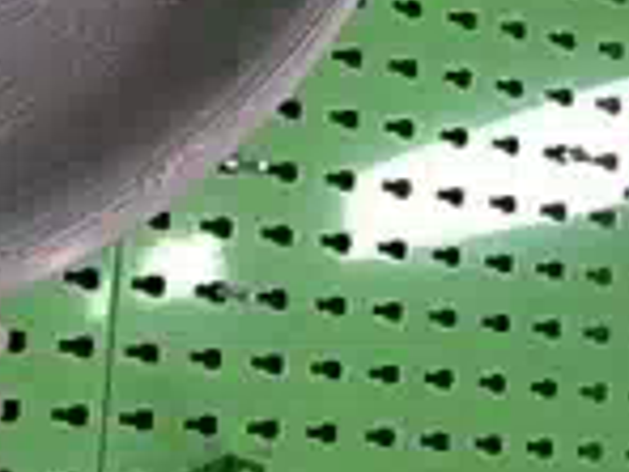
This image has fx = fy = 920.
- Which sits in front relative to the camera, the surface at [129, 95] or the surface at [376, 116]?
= surface at [129, 95]
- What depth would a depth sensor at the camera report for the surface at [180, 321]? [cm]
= 67.7
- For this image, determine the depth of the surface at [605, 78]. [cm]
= 87.2
